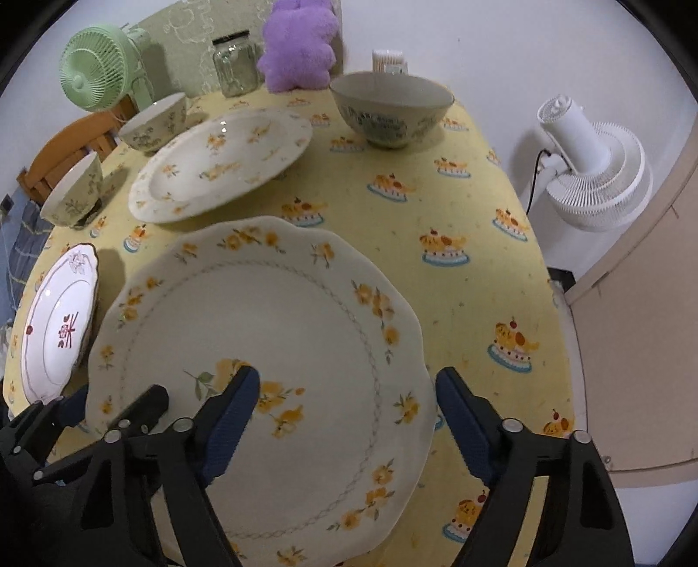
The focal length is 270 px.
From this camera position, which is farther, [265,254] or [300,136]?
[300,136]

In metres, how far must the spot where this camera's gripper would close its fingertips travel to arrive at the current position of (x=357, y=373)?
0.010

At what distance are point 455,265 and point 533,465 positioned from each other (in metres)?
0.154

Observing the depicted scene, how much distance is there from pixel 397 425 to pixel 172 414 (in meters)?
0.135

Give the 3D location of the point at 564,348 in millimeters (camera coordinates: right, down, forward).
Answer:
(164, 38, 151)

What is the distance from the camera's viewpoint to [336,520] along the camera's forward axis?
9.5 centimetres

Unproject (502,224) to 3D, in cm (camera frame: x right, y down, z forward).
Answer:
(13.8, -6.6, 20.5)

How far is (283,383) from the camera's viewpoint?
143 mm

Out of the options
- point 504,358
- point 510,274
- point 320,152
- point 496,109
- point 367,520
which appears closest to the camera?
point 367,520

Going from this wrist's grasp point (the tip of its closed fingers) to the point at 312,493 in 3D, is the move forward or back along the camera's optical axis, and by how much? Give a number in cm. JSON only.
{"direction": "back", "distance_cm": 1.9}

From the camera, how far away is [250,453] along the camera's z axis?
0.407ft

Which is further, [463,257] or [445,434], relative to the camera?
[463,257]

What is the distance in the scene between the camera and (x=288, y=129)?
0.752ft

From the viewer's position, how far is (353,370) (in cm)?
13.9

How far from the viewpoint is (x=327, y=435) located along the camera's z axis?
0.127 m

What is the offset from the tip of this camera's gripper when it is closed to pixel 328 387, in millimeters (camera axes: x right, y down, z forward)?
(-11, 11, 10)

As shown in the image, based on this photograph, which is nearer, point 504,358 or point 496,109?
point 504,358

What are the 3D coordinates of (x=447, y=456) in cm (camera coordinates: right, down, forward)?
(5.7, 9.0, 12.6)

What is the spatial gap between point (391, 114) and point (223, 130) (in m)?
0.214

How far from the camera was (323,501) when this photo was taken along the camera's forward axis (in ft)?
0.348

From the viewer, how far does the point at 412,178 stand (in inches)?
9.07

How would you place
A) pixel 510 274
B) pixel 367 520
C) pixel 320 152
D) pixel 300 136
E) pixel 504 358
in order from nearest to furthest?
1. pixel 367 520
2. pixel 504 358
3. pixel 510 274
4. pixel 300 136
5. pixel 320 152

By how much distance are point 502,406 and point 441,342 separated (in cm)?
5.9

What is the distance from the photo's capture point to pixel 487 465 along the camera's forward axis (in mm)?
60

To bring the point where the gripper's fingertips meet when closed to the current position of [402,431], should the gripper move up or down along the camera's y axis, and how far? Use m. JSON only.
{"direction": "down", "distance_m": 0.024}

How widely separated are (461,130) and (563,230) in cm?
76.5

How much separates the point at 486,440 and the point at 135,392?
19.5cm
